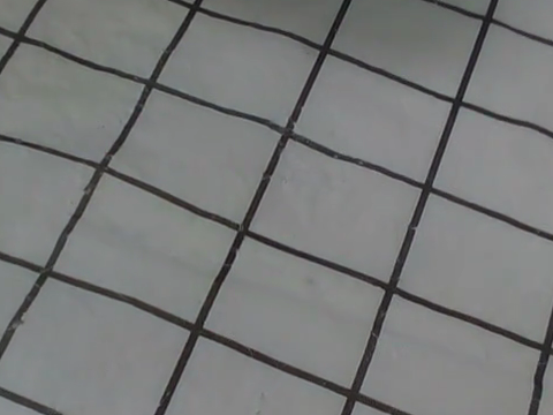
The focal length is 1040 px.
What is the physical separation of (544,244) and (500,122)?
1.89 inches

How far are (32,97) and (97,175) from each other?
38mm

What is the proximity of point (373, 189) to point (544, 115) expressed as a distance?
71mm

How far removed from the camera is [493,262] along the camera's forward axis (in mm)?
331

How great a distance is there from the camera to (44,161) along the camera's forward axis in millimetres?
323

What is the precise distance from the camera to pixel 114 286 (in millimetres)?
303

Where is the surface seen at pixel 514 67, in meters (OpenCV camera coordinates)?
(0.082, -0.048, 0.378)

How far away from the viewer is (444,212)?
0.338 metres

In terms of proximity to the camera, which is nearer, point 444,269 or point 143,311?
point 143,311

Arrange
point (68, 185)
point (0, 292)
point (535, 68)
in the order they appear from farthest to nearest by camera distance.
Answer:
point (535, 68) > point (68, 185) > point (0, 292)

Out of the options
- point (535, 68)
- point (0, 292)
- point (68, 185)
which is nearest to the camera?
point (0, 292)

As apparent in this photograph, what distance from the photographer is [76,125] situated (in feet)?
1.092

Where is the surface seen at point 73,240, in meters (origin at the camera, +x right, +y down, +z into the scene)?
(-0.061, 0.010, 0.309)

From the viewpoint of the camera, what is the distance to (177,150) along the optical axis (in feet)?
1.096

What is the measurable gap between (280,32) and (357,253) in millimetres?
90

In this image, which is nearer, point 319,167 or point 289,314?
point 289,314

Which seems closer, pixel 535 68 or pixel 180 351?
pixel 180 351

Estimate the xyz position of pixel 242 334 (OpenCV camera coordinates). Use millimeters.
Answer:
(-10, 37, 302)

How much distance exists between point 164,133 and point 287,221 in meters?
0.050

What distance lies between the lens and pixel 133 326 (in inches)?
11.70

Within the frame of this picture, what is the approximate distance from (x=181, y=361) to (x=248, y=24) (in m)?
0.131

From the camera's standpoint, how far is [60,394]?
0.282 m

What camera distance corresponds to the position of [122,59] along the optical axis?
351mm
